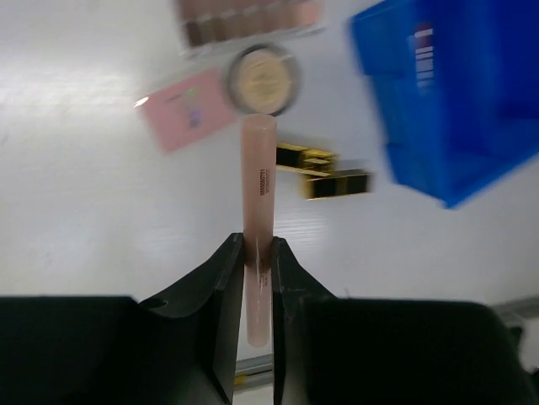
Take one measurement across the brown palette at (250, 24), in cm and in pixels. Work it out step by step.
Physical size ≈ 12.4 cm
Edge pixels: (179, 24), (317, 24)
Apparent size = 317 − 179 = 138 px
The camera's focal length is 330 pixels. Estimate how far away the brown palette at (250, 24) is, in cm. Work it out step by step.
Depth = focal length × physical size / apparent size = 330 × 12.4 / 138 = 29.7 cm
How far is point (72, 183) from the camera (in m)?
0.286
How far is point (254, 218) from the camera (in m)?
0.129
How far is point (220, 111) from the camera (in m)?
0.300
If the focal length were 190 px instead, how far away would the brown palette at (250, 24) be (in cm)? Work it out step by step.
Depth = focal length × physical size / apparent size = 190 × 12.4 / 138 = 17.1 cm
